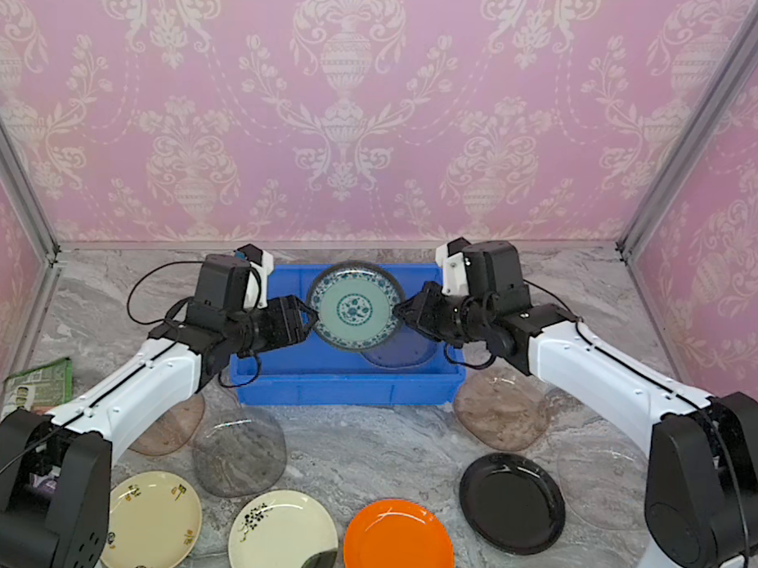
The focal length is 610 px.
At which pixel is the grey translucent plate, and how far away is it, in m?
(239, 450), 0.956 m
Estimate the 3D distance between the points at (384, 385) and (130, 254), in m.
0.595
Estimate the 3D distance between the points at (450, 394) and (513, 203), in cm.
44.4
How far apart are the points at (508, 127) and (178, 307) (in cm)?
67.8
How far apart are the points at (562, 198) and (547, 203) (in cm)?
2.9
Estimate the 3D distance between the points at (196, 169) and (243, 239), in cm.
19.6
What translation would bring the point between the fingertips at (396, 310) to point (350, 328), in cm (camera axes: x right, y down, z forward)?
-7.1, 2.7, -0.5
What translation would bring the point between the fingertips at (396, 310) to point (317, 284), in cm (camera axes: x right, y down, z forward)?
-12.0, -4.0, 2.0
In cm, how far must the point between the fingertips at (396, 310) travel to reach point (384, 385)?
13.4
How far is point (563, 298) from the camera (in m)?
1.155
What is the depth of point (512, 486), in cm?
89.4
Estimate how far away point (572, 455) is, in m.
0.943
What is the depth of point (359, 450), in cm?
95.6
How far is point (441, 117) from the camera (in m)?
1.043
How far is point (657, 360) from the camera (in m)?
1.062
